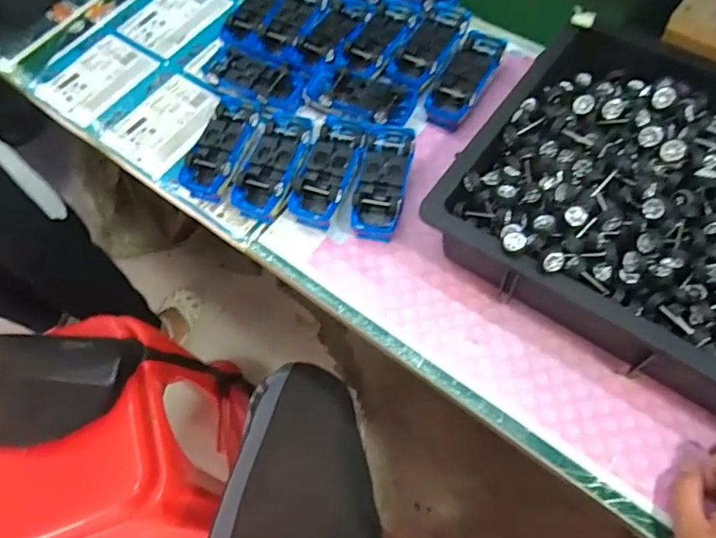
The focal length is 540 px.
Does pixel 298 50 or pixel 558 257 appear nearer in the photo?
pixel 558 257

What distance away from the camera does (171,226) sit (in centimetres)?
117.6

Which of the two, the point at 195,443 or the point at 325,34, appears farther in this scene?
the point at 195,443

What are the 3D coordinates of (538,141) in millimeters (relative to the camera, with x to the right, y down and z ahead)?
(171, -121, 509)

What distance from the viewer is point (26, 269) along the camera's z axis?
2.833 ft

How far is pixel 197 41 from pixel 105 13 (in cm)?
18.6

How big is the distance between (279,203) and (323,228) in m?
0.056

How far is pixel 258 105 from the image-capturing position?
65.9 cm

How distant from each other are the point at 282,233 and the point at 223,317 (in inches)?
32.72

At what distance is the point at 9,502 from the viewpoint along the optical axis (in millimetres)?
671

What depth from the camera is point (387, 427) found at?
1.177 metres

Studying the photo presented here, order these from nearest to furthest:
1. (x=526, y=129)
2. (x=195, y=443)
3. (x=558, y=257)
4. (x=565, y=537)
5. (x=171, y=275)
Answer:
(x=558, y=257) → (x=526, y=129) → (x=565, y=537) → (x=195, y=443) → (x=171, y=275)

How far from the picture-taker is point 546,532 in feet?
3.473

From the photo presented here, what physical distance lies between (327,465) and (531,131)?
0.422 metres

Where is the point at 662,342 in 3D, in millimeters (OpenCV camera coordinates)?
(240, 58, 423)

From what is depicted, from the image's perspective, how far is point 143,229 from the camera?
1.165m

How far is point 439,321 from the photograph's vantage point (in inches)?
21.06

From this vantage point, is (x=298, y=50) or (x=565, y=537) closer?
(x=298, y=50)

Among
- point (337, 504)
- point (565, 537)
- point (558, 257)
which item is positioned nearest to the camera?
point (558, 257)

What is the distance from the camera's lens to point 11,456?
0.694 meters

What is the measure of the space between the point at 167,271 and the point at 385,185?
993 millimetres

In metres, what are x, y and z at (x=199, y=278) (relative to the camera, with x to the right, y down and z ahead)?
(-0.423, 0.024, 1.429)

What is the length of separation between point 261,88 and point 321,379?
0.383 metres
